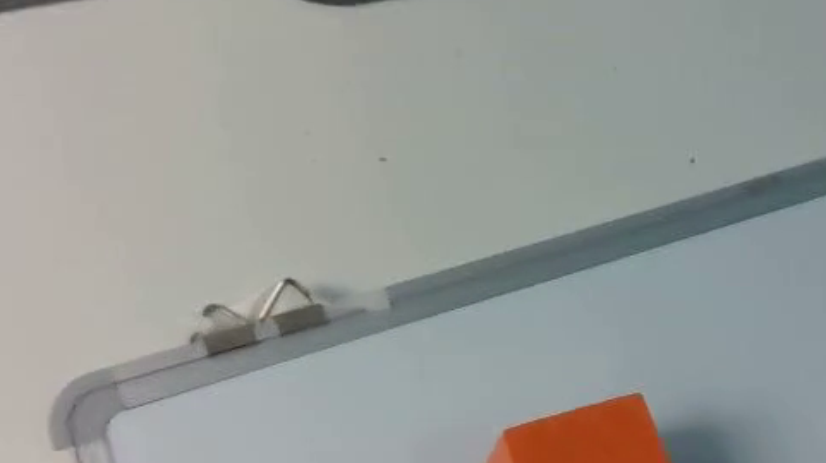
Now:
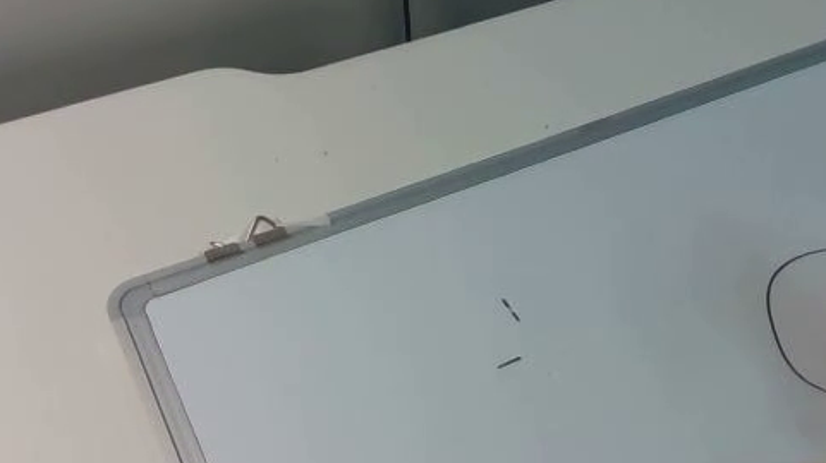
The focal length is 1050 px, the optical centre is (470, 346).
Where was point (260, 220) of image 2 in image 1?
[287, 285]
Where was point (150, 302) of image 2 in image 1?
[115, 419]
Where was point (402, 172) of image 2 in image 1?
[490, 219]
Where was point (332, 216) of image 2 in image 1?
[392, 294]
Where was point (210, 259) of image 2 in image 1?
[211, 352]
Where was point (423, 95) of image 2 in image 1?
[525, 81]
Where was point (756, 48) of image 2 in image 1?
out of view
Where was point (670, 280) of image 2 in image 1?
out of view
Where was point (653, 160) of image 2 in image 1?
out of view
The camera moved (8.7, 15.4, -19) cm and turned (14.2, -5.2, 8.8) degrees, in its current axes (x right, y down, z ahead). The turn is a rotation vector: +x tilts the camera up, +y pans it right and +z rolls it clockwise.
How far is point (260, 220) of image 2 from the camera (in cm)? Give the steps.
Match in image 1: (287, 285)
Lens distortion: small
Corrected for the turn = (287, 285) rotated by (-14.2, 5.2, -8.8) degrees = (394, 568)
Shift in y = 568 - 220 = 348 px
Pixels from centre = 568 - 346 = 222 px
Depth = (focal length * move down - pixels from centre * move ahead) / shift = (1050 * 15.4 - 222 * (-19)) / 348 = (16170 - (-4218)) / 348 = 20388 / 348 = 58.6 cm
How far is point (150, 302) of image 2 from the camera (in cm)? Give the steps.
Match in image 1: (115, 419)
Lens distortion: small
Corrected for the turn = (115, 419) rotated by (-14.2, 5.2, -8.8) degrees = (238, 733)
Shift in y = 733 - 302 = 431 px
Pixels from centre = 733 - 346 = 387 px
Depth = (focal length * move down - pixels from centre * move ahead) / shift = (1050 * 15.4 - 387 * (-19)) / 431 = (16170 - (-7353)) / 431 = 23523 / 431 = 54.6 cm
